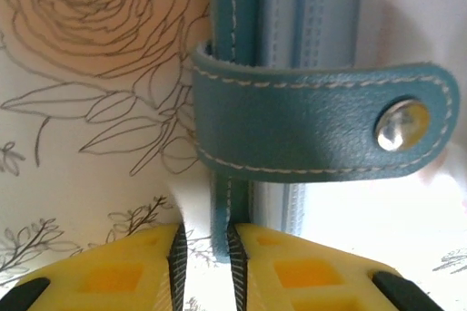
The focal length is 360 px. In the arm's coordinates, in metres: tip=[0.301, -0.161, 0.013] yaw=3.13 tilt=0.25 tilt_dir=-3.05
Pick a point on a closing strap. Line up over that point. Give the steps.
Closing strap: at (273, 125)
Where the gripper would land: (211, 236)
Error right in the picture ≈ 0.006 m
Error up in the picture ≈ 0.043 m
Picture right, in the arm's axes = (cos(yaw), sin(yaw)) = (cos(3.13), sin(3.13)) = (-1.000, 0.012)
Picture up, in the arm's axes = (-sin(yaw), cos(yaw)) = (-0.012, -1.000)
Move = error right × picture right + error up × picture up = 0.006 × (-1.000, 0.012) + 0.043 × (-0.012, -1.000) = (-0.007, -0.043) m
New position = tip + move = (0.301, -0.161) + (-0.007, -0.043) = (0.294, -0.204) m
Length of the move = √((-0.007)² + (-0.043)²) = 0.044 m
Lined up before moving (within 0.02 m)? 0.044 ≥ 0.02, so no
